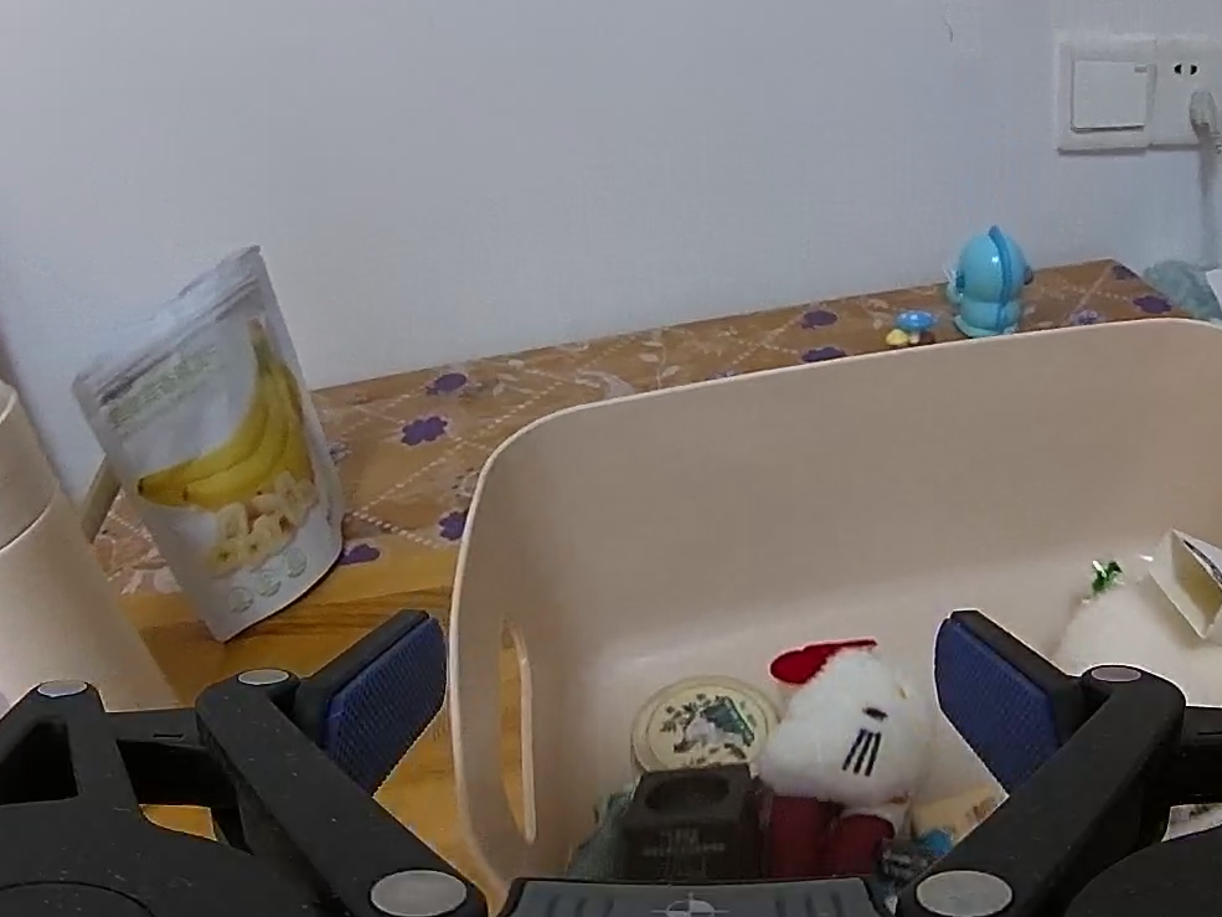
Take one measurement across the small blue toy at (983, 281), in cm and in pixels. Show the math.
Actual size ≈ 4.8 cm
Edge pixels: (949, 274), (1023, 291)
Apparent size = √((1023 − 949)² + (291 − 274)²) = 76 px
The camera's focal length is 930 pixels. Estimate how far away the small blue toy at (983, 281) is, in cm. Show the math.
Depth = focal length × actual size / apparent size = 930 × 4.8 / 76 = 58.7 cm
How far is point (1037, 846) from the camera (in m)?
0.066
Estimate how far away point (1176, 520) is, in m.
0.358
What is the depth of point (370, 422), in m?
0.554
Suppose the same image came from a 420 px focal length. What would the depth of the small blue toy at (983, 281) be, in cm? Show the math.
Depth = focal length × actual size / apparent size = 420 × 4.8 / 76 = 26.5 cm
